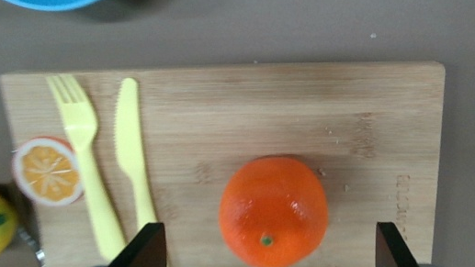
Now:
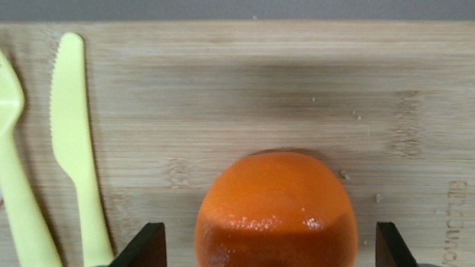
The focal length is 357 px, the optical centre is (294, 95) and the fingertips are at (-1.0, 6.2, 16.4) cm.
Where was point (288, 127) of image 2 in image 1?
[281, 139]
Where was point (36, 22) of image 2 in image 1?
[104, 70]
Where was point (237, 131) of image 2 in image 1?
[245, 143]
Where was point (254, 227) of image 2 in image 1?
[257, 207]
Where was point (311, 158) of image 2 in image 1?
[297, 161]
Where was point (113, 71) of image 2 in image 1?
[158, 102]
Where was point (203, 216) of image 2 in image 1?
[223, 201]
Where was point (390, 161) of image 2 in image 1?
[354, 162]
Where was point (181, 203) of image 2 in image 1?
[206, 194]
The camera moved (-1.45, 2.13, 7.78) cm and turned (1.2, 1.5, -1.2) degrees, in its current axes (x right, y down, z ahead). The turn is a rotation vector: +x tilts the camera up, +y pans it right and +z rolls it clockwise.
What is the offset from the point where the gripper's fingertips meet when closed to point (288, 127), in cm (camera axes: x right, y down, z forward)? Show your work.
Same point in image 1: (281, 139)
Lens distortion: small
Corrected for the turn = (281, 139) rotated by (-1.2, -1.5, 1.2) degrees = (271, 146)
Disparity in y = 146 - 127 = 19 px
Pixels from centre = 146 - 95 = 51 px
Depth = (focal length * move down - pixels from centre * move ahead) / disparity = (357 * 2.13 - 51 * 7.78) / 19 = (760.41 - 396.78) / 19 = 363.63 / 19 = 19.1 cm
Right of the camera = (x - centre x) * depth / focal length = (288 - 294) * 19.1 / 357 = -0.3 cm
Down from the camera = (y - centre y) * depth / focal length = (127 - 95) * 19.1 / 357 = 1.7 cm
Offset = (right, down, depth) - fingertips = (-0.3, 1.7, 19.1) - (-1.0, 6.2, 16.4) = (0.7, -4.5, 2.7) cm
If I closed now, would that point be between the fingertips? no
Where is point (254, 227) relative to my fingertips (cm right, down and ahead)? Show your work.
Same point in image 1: (257, 207)
Lens distortion: small
Corrected for the turn = (257, 207) rotated by (-1.2, -1.5, 1.2) degrees = (245, 215)
Disparity in y = 215 - 227 = -12 px
Pixels from centre = 215 - 95 = 120 px
Depth = (focal length * move down - pixels from centre * move ahead) / disparity = (357 * 2.13 - 120 * 7.78) / (-12) = (760.41 - 933.6) / (-12) = -173.19 / (-12) = 14.4 cm
Right of the camera = (x - centre x) * depth / focal length = (254 - 294) * 14.4 / 357 = -1.6 cm
Down from the camera = (y - centre y) * depth / focal length = (227 - 95) * 14.4 / 357 = 5.3 cm
Offset = (right, down, depth) - fingertips = (-1.6, 5.3, 14.4) - (-1.0, 6.2, 16.4) = (-0.6, -0.9, -2.0) cm
If I closed now, would that point be between the fingertips? maybe
